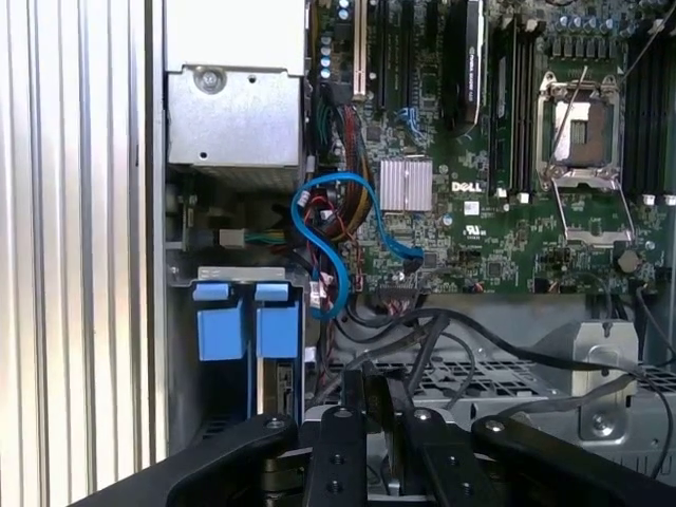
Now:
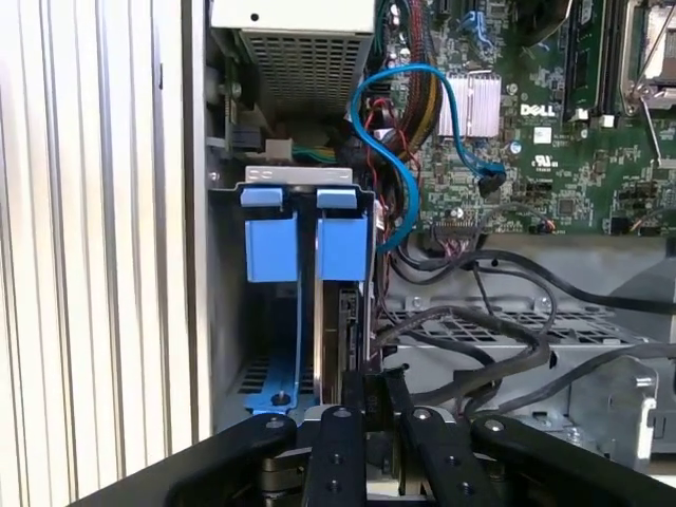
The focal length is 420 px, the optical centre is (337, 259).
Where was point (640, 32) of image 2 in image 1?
[550, 122]
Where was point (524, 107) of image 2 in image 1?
[455, 184]
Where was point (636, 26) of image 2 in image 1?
[546, 117]
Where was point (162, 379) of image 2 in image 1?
[133, 429]
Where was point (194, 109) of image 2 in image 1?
[155, 222]
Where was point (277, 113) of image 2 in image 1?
[237, 195]
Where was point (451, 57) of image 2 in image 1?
[390, 143]
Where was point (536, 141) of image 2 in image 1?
[466, 213]
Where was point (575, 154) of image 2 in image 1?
[500, 224]
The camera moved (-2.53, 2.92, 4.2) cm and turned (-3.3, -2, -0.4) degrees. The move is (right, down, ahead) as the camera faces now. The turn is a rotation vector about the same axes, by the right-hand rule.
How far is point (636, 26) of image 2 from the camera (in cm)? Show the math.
Match in image 1: (546, 117)
Lens distortion: small
With the camera's turn undone = (546, 117) rotated by (3.3, 2, 0.4) degrees = (571, 88)
Shift in x = 571 − 636 = -65 px
Pixels from centre = 571 − 337 = 234 px
Depth = (focal length × move right − pixels from centre × move ahead) ÷ shift = (420 × (-2.53) − 234 × 4.2) ÷ (-65) = (-1062.6 − 982.8) ÷ (-65) = -2045.4 ÷ (-65) = 31.5 cm
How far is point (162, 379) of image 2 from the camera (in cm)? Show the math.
Match in image 1: (133, 429)
Lens distortion: small
With the camera's turn undone = (133, 429) rotated by (3.3, 2, 0.4) degrees = (154, 398)
Shift in y = 398 − 379 = 19 px
Pixels from centre = 398 − 259 = 139 px
Depth = (focal length × move down − pixels from centre × move ahead) ÷ shift = (420 × 2.92 − 139 × 4.2) ÷ 19 = (1226.4 − 583.8) ÷ 19 = 642.6 ÷ 19 = 33.8 cm
